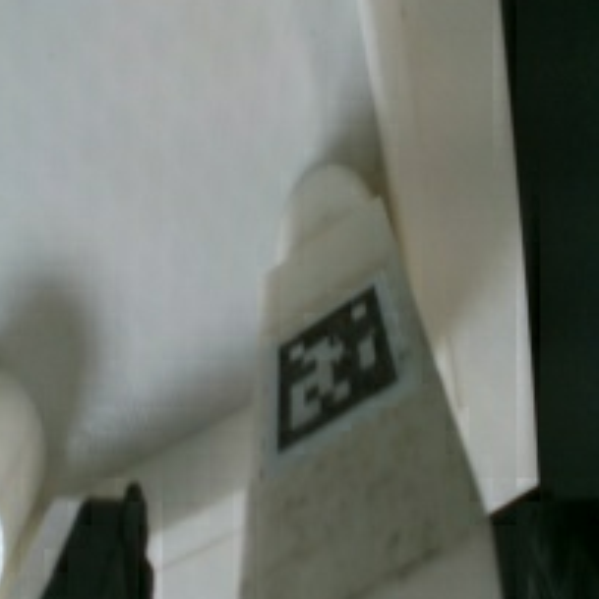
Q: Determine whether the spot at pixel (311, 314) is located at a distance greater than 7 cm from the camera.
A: yep
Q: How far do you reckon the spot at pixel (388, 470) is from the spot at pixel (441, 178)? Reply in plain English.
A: The estimated distance from the spot at pixel (441, 178) to the spot at pixel (388, 470) is 5.9 cm.
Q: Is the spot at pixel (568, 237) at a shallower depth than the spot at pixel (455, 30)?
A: nope
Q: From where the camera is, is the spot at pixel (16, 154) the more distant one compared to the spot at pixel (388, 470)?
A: yep
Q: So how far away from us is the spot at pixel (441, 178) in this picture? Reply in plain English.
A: The spot at pixel (441, 178) lies at roughly 10.8 cm from the camera.
